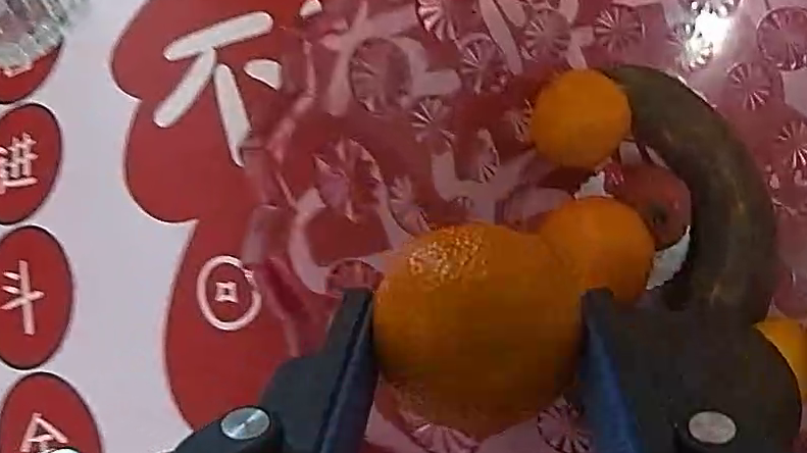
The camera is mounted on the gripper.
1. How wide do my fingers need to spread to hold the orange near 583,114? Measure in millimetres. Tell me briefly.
The orange near 583,114 has a width of 39 millimetres.
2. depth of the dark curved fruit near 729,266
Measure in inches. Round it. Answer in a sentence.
The depth of the dark curved fruit near 729,266 is 9 inches.
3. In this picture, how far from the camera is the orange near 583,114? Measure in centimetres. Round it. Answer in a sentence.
The distance between the lens and the orange near 583,114 is 23 centimetres.
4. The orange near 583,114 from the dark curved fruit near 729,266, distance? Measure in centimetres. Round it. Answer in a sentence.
The real-world distance between the orange near 583,114 and the dark curved fruit near 729,266 is approximately 8 centimetres.
